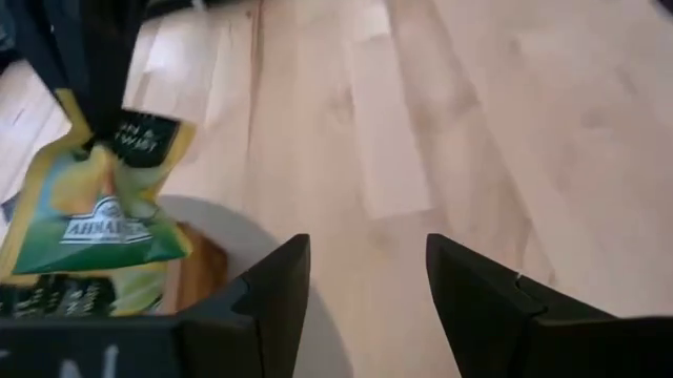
Distance of the yellow-green tea sachet at 100,215 from the lens?
From the lens, the yellow-green tea sachet at 100,215 is about 0.122 m away.
Between point 435,164 and point 87,28, which is nearer the lens?
Of point 435,164 and point 87,28, the one nearer the lens is point 87,28.
Can you measure the yellow-green tea sachet at 100,215 to point 585,206?
distance from the yellow-green tea sachet at 100,215 to point 585,206 is roughly 0.238 m
What is the Euclidean distance between point 435,164 and point 293,67?
The direct distance between point 435,164 and point 293,67 works out to 0.172 m.
Is point 585,206 nearer to the camera than point 293,67, or the other way round?
Measured from the camera, the closer of point 293,67 and point 585,206 is point 585,206.
What distance is point 347,152 from the camera at?
Point 347,152 is at a depth of 0.253 m.
Is point 166,41 less than 0.22 m out from the lens? (yes/no)
no
